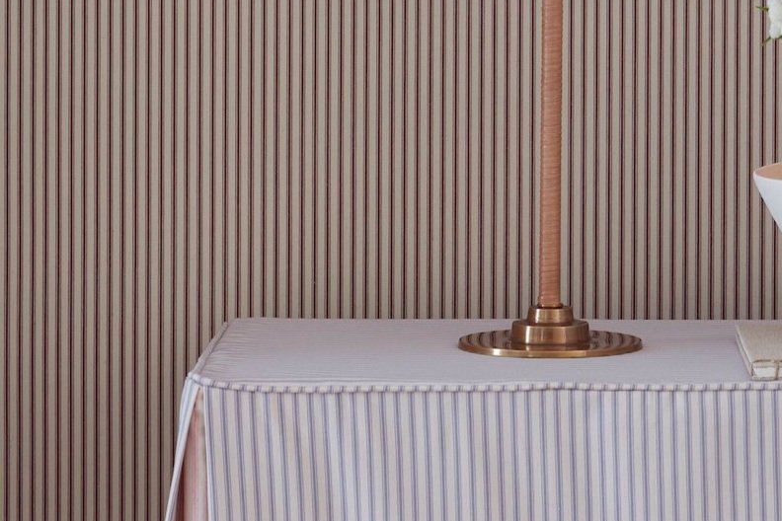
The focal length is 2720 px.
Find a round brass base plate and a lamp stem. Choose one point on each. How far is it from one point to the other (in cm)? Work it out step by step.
Round brass base plate: at (549, 349), depth ≈ 163.7 cm
Lamp stem: at (551, 68), depth ≈ 168.2 cm
Offset across the image ≈ 16.9 cm
Depth offset = 168.2 - 163.7 = 4.5 cm
Total distance = √(offset across the image² + depth offset²) = √(16.9² + 4.5²) = 17.5 cm
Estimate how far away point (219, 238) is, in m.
1.84
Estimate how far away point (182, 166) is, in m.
1.84
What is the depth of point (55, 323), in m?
1.84
